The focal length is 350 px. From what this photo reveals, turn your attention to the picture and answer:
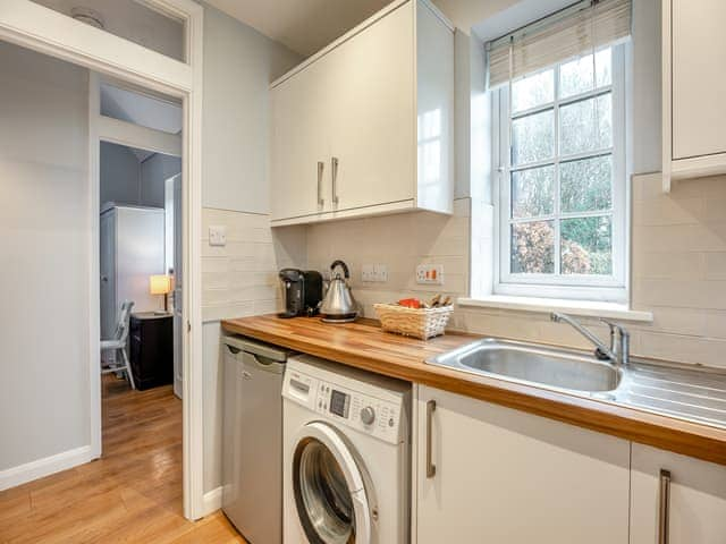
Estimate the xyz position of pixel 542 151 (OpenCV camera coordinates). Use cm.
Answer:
(81, -54, 157)

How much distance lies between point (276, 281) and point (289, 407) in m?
0.92

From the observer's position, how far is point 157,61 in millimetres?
1574

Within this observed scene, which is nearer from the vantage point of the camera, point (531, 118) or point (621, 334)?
point (621, 334)

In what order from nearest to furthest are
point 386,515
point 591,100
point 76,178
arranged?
point 386,515 → point 591,100 → point 76,178

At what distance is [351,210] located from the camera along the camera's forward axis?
5.33ft

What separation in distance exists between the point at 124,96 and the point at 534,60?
3706 mm

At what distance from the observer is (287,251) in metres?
2.17

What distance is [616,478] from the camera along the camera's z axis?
711mm

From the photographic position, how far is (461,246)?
157cm

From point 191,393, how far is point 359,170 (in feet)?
4.41

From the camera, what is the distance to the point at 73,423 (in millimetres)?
2154

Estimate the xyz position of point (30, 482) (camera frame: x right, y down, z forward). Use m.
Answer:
(-1.88, 1.19, 1.97)

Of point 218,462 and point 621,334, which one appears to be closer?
point 621,334

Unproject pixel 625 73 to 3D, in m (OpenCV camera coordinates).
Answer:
(1.01, -0.76, 1.34)

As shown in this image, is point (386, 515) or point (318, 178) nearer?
point (386, 515)

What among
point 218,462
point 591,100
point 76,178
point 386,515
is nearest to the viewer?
point 386,515

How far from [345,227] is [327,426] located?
3.87 feet

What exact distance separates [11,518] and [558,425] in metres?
2.47

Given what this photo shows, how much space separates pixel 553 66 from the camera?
1488mm

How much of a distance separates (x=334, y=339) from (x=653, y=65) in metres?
1.44

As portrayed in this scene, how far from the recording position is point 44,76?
6.76 ft

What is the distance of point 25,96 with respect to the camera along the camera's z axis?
2.00m
